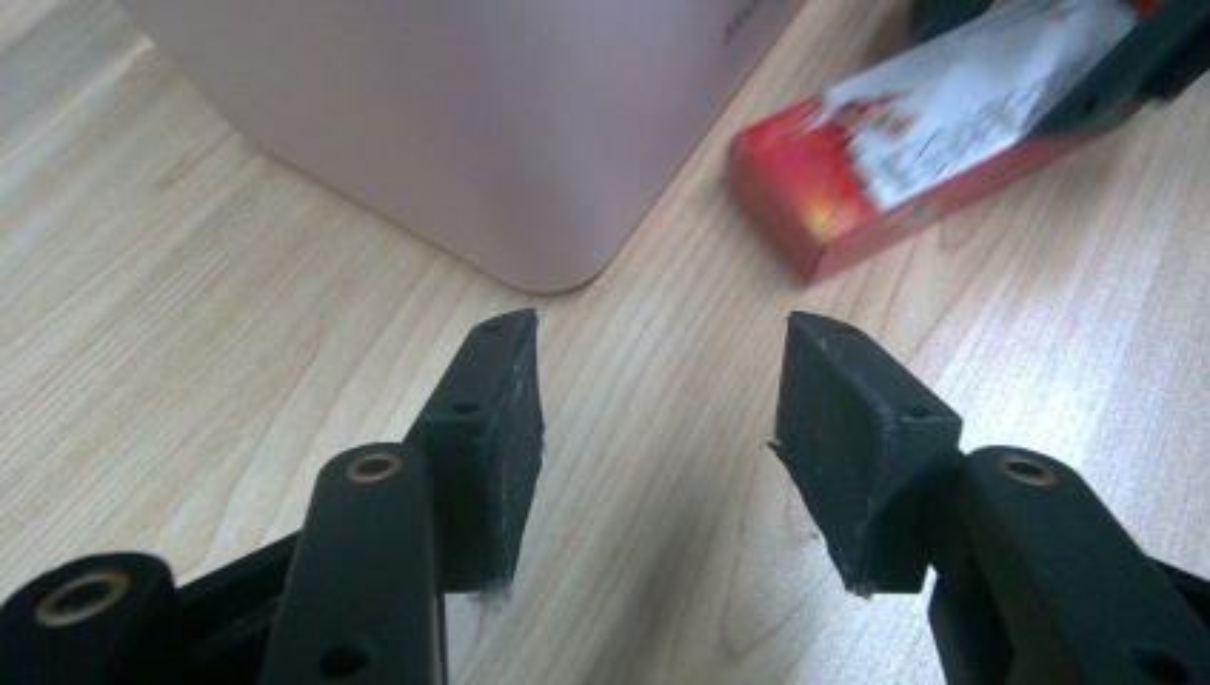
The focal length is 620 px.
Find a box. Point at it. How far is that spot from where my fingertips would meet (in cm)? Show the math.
Where the fingertips would meet: pixel (658, 384), depth ≈ 11.4 cm
Box: pixel (883, 152), depth ≈ 15.2 cm
Forward = object depth - fingertip depth = 15.2 - 11.4 = 3.8 cm
Right of the fingertips ≈ 5.9 cm
Down from the fingertips ≈ -5.4 cm
Straight-line distance = √(forward² + right² + down²) = √(3.8² + 5.9² + (-5.4)²) = 8.9 cm
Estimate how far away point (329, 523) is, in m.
0.062
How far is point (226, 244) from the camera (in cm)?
19.1
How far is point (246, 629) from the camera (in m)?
0.065
